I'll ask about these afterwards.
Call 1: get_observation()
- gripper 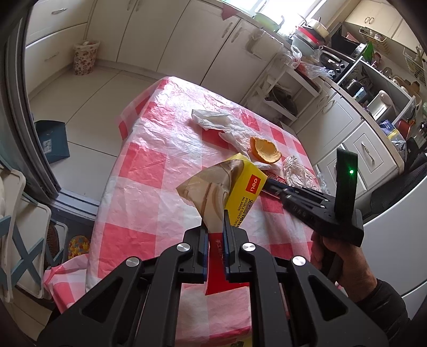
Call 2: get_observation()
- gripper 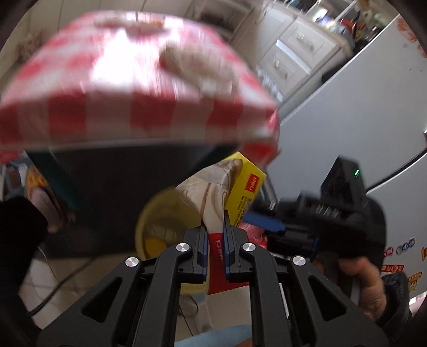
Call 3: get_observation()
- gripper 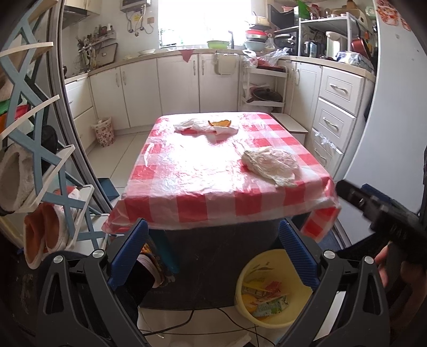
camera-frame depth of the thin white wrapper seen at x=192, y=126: 547 millimeters
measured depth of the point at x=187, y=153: 437 millimeters
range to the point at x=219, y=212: 312 millimeters
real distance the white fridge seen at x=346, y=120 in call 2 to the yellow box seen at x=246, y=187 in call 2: 525 millimeters
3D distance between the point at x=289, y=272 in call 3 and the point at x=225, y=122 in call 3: 549 millimeters
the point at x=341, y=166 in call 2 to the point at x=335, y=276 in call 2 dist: 116 millimeters
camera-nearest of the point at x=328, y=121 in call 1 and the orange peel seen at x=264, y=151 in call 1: the orange peel seen at x=264, y=151 in call 1
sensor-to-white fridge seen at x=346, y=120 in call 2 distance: 389 millimeters
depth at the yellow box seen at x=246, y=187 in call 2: 138 millimeters
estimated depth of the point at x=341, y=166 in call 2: 138 millimeters
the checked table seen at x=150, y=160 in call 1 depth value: 203 millimeters
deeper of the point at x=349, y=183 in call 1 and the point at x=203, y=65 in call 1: the point at x=203, y=65 in call 1
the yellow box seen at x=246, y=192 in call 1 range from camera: 142 millimeters
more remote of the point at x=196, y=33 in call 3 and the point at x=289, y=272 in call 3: the point at x=196, y=33 in call 3
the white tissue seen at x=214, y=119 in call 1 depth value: 303 millimeters
